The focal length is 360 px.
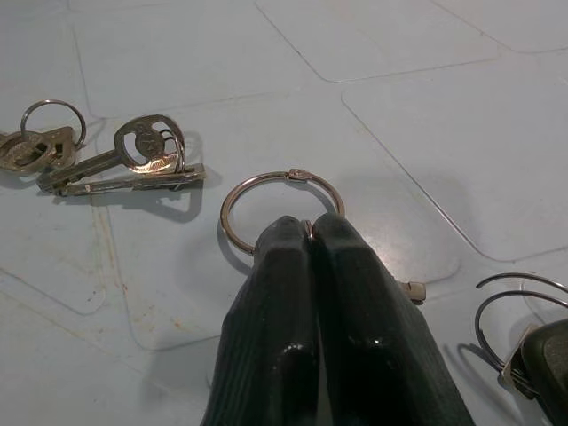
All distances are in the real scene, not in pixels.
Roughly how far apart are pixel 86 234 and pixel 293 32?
0.159 m

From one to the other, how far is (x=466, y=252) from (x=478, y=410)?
4.7cm

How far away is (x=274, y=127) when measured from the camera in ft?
0.505

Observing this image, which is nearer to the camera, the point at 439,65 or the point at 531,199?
the point at 531,199

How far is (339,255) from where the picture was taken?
74mm

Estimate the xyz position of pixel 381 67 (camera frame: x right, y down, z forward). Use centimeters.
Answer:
(5.1, -7.3, 18.8)

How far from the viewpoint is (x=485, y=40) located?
210 mm

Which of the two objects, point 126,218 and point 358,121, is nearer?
point 126,218

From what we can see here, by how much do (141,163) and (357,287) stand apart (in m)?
0.101

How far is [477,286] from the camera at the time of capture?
10.8 cm

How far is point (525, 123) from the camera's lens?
161 millimetres

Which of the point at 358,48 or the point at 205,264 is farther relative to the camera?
the point at 358,48

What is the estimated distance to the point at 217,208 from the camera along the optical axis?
4.96 inches

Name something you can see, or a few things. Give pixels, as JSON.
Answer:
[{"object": "metal ring", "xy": [280, 211]}]

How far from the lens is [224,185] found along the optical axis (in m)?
0.132

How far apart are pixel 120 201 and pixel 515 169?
15.0cm

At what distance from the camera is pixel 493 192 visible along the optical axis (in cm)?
13.4

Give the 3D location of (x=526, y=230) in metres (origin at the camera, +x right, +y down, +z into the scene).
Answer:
(0.083, 0.008, 0.122)
